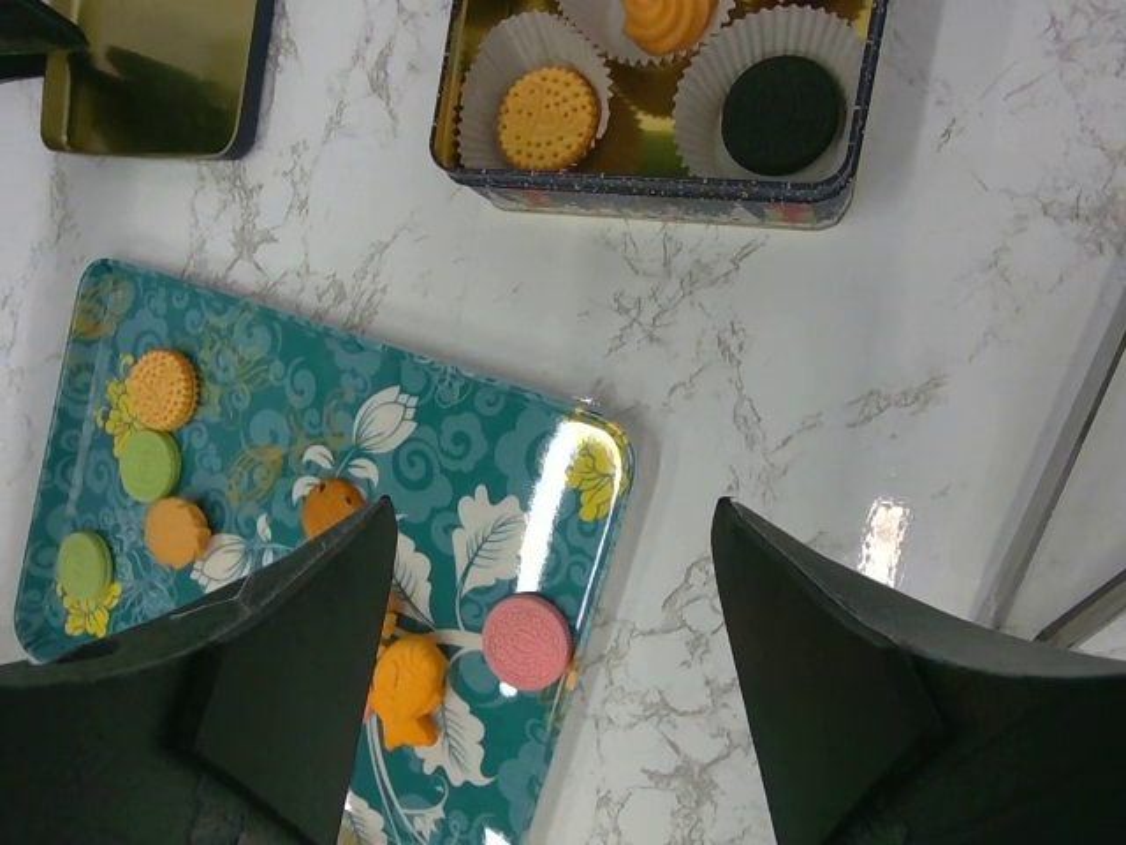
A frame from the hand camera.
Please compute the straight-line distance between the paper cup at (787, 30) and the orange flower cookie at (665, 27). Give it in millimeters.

52

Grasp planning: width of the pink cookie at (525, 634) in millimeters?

43

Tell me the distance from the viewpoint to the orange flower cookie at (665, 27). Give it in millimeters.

290

